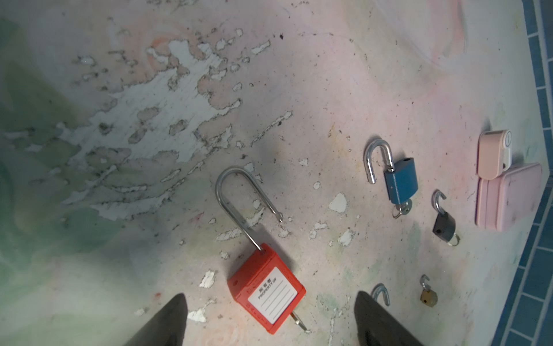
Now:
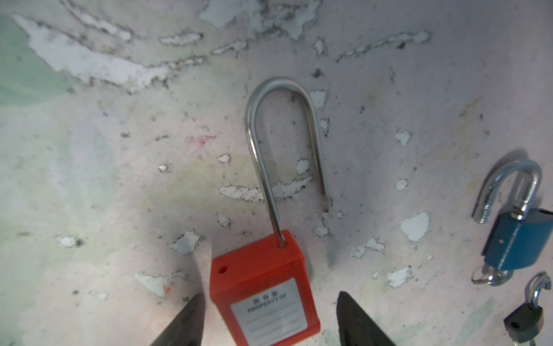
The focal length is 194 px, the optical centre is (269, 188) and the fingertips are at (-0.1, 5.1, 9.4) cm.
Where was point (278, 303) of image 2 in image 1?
[274, 285]
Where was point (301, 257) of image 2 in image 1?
[275, 252]
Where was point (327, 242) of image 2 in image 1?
[290, 238]
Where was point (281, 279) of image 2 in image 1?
[269, 270]
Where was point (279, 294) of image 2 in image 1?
[272, 280]
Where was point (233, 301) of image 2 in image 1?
[248, 296]
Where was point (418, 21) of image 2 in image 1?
[282, 109]
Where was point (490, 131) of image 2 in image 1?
[350, 135]
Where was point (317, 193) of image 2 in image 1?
[271, 213]
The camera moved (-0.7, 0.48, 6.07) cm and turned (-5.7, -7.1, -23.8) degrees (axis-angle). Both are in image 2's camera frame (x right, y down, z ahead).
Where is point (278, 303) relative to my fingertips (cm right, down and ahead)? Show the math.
Same point in image 1: (274, 285)
Lens distortion: small
Without the rotation = (274, 285) rotated by (5.7, 7.1, 23.8) degrees = (263, 261)
Shift in y = 261 - 303 = -42 px
Pixels from centre = 261 - 188 = 73 px
Depth = (focal length * move down - pixels from centre * move ahead) / shift = (194 * 0.48 - 73 * 6.07) / (-42) = (93.12 - 443.11) / (-42) = -349.99 / (-42) = 8.3 cm
Right of the camera ~ 0.4 cm
Down from the camera ~ 4.6 cm
Offset = (right, down, depth) - fingertips = (0.4, 4.6, 8.3) - (-0.1, 5.1, 9.4) = (0.5, -0.5, -1.1) cm
Between the fingers? yes
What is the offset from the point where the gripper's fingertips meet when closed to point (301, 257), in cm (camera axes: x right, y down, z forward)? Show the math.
Same point in image 1: (275, 252)
Lens distortion: small, but non-square pixels can throw off triangulation
Depth by eye ~ 7.9 cm
Right of the camera ~ 1.3 cm
Down from the camera ~ 2.6 cm
Offset = (right, down, depth) - fingertips = (1.3, 2.6, 7.9) - (-0.1, 5.1, 9.4) = (1.4, -2.5, -1.5) cm
Between the fingers? no
